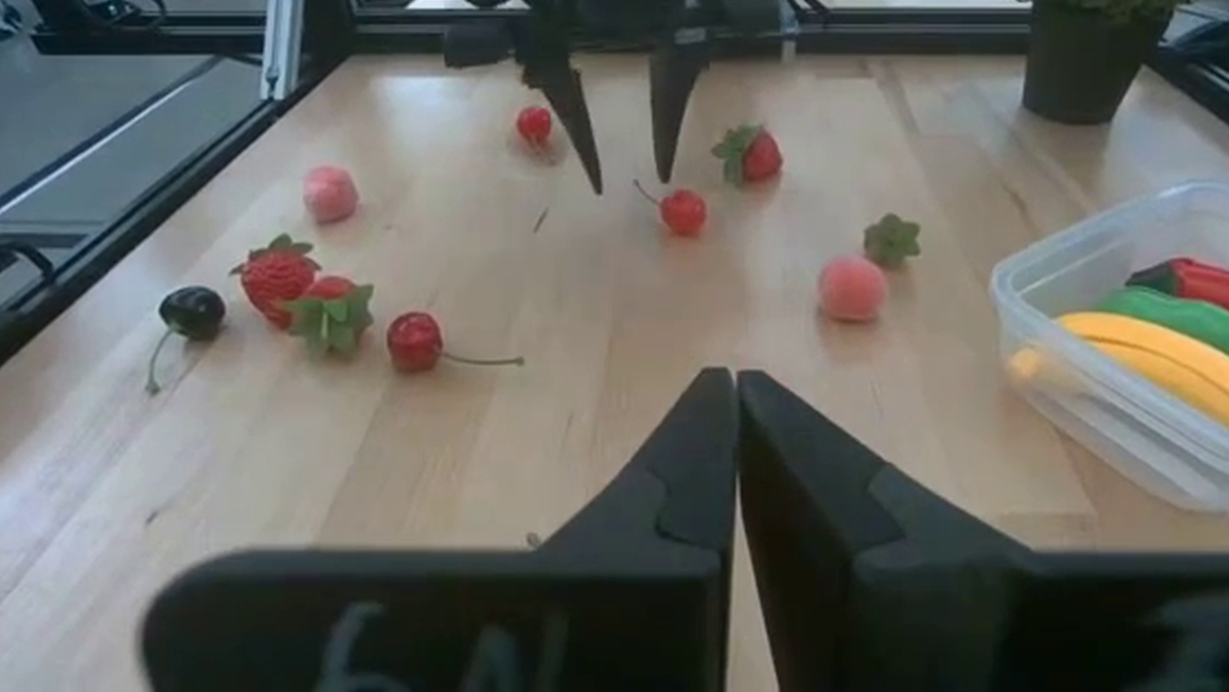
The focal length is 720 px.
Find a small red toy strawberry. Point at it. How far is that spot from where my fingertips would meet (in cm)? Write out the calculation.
Where the fingertips would meet: at (739, 415), depth ~ 10.9 cm
Small red toy strawberry: at (279, 270), depth ~ 34.6 cm
Forward = object depth - fingertip depth = 34.6 - 10.9 = 23.7 cm
Right of the fingertips ~ -20.1 cm
Down from the fingertips ~ -3.0 cm
Distance = sqrt(forward**2 + right**2 + down**2) = sqrt(23.7**2 + (-20.1)**2 + (-3.0)**2) = 31.2 cm
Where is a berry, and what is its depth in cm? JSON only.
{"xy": [681, 206], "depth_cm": 40.3}
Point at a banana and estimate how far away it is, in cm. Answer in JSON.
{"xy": [1177, 361], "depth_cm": 27.3}
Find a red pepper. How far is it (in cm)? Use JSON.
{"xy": [1188, 279], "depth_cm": 32.0}
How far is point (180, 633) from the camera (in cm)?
3.4
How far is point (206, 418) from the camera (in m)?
0.302
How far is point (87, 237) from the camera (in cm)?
41.5
